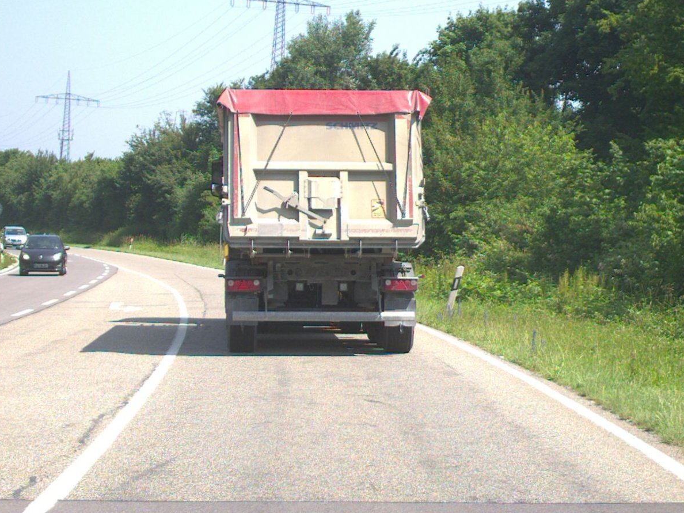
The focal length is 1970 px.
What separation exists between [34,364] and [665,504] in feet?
41.1

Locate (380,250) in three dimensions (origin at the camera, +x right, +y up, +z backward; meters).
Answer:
(0.53, 0.08, -26.94)

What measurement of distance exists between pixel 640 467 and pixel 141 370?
963 cm

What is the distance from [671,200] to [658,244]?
2107 mm

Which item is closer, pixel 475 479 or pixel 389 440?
pixel 475 479

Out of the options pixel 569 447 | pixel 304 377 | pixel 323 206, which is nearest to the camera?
pixel 569 447

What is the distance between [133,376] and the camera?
20913 millimetres

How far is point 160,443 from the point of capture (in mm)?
14414

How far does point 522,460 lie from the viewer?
13.7 meters

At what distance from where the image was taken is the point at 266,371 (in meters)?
21.9

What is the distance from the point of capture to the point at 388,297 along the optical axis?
24850mm

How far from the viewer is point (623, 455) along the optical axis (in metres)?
14.0

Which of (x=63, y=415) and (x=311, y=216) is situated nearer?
(x=63, y=415)

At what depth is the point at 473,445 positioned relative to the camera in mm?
14510

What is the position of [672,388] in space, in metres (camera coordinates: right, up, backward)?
(3.13, -1.24, -18.66)

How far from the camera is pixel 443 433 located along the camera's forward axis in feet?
50.1

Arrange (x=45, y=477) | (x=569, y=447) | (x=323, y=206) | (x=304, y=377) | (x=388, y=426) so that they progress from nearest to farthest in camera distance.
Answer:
(x=45, y=477) → (x=569, y=447) → (x=388, y=426) → (x=304, y=377) → (x=323, y=206)

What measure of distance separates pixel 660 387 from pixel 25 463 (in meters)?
7.64

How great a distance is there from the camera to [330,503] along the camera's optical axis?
11.3 metres

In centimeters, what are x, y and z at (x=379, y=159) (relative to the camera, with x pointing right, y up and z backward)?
(46, 120, -2438)

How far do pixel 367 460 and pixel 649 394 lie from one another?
212 inches

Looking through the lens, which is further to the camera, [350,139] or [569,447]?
[350,139]

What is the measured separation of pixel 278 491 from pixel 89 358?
12.4 metres
